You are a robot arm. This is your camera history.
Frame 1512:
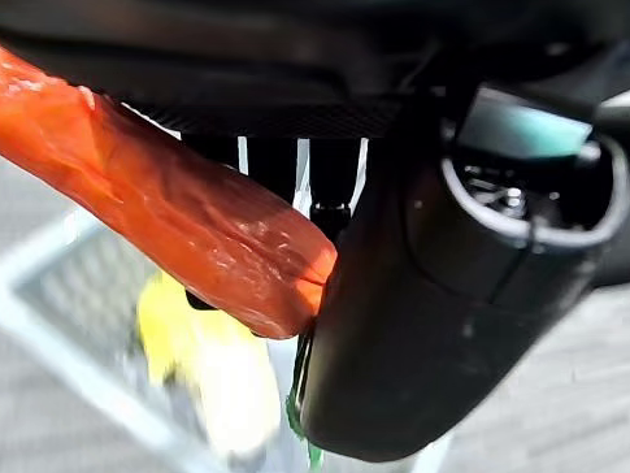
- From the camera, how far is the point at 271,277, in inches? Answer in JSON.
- {"value_in": 3.3}
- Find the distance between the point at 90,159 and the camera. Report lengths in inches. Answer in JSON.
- {"value_in": 3.1}
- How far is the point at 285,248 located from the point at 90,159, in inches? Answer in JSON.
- {"value_in": 1.7}
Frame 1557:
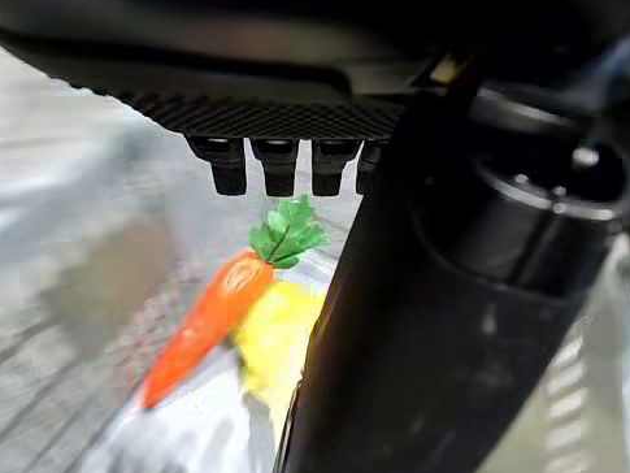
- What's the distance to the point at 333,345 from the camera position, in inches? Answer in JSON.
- {"value_in": 2.9}
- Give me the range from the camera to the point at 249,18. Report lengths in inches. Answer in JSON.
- {"value_in": 2.4}
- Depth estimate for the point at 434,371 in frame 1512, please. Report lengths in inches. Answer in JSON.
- {"value_in": 2.4}
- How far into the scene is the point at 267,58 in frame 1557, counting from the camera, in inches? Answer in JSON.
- {"value_in": 2.6}
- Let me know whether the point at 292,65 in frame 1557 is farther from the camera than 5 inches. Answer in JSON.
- {"value": false}
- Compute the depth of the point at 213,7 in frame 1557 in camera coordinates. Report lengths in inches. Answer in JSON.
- {"value_in": 2.4}
